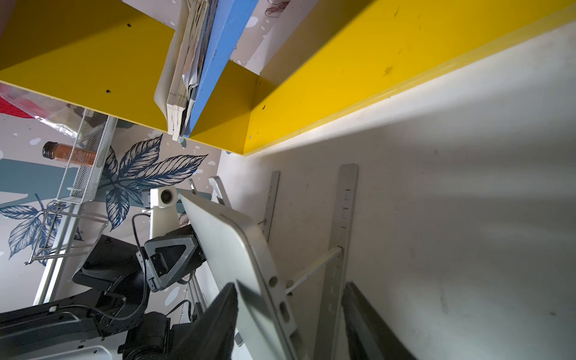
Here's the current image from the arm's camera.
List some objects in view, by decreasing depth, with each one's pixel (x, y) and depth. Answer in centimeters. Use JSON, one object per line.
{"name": "metal wire rack", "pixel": [84, 189], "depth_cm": 58.3}
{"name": "spice jar", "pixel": [61, 152], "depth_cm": 53.1}
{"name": "yellow shelf", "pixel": [107, 57], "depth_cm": 36.1}
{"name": "white paper book", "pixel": [178, 99], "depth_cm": 27.9}
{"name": "white paper book", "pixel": [162, 91], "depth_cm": 27.5}
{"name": "yellow shelf", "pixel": [346, 57], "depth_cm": 23.2}

